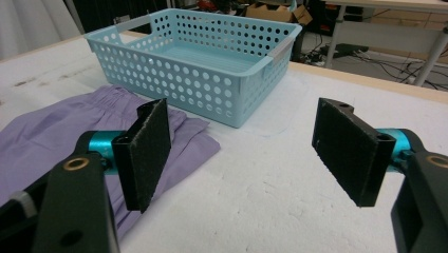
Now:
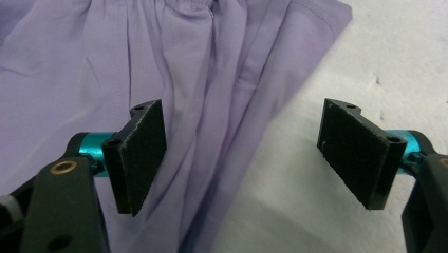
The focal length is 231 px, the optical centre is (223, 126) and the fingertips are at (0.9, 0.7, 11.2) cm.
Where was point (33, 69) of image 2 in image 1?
[55, 146]
